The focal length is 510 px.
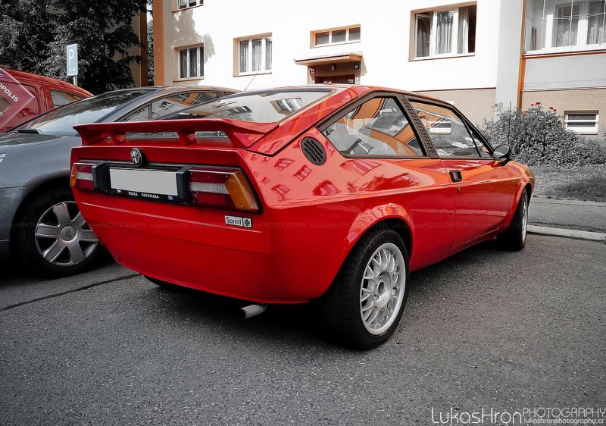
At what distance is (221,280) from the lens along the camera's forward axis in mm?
2516

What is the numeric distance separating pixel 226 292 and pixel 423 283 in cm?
188

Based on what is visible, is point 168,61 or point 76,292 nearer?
point 76,292

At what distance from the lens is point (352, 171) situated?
261 cm

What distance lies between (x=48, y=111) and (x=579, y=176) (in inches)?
360

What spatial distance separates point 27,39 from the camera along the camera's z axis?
63.4 feet

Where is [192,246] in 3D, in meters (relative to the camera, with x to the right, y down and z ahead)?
(-0.55, 0.17, 2.53)

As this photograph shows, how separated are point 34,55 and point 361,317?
21.4 metres

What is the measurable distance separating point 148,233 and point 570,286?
121 inches

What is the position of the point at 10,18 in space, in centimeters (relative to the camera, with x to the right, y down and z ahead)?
(-1065, -707, 1866)

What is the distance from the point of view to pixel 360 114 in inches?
114

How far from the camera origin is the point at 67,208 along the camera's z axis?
399 centimetres

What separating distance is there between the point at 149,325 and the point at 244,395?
3.38 feet

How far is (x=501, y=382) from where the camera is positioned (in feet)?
7.81

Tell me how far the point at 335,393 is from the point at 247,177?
3.39 ft

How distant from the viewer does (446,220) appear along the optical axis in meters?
3.40

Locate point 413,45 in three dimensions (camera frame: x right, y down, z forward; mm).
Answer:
(3120, -4728, 14523)

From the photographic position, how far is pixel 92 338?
113 inches

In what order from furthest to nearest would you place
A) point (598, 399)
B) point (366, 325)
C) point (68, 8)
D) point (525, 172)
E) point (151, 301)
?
point (68, 8) → point (525, 172) → point (151, 301) → point (366, 325) → point (598, 399)

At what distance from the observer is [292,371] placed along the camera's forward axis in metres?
2.50

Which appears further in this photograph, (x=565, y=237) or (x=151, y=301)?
(x=565, y=237)

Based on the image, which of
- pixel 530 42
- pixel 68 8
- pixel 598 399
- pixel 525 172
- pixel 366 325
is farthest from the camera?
pixel 68 8
